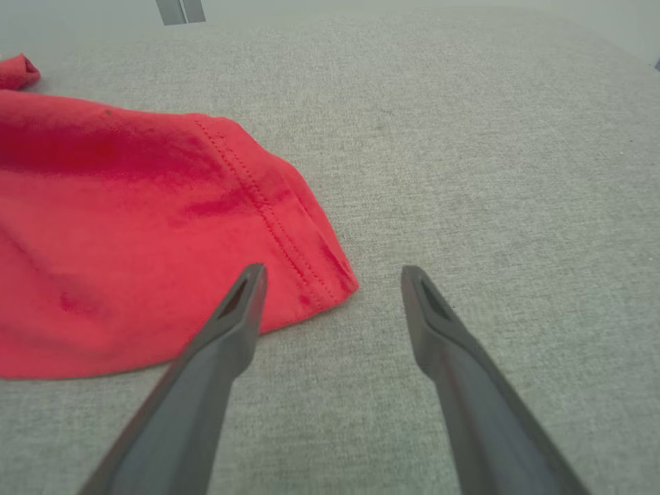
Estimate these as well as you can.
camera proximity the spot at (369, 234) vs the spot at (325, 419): The spot at (325, 419)
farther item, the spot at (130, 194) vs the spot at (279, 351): The spot at (130, 194)
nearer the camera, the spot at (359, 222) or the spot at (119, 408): The spot at (119, 408)
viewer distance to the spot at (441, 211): 6 in
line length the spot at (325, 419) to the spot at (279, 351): 1 in
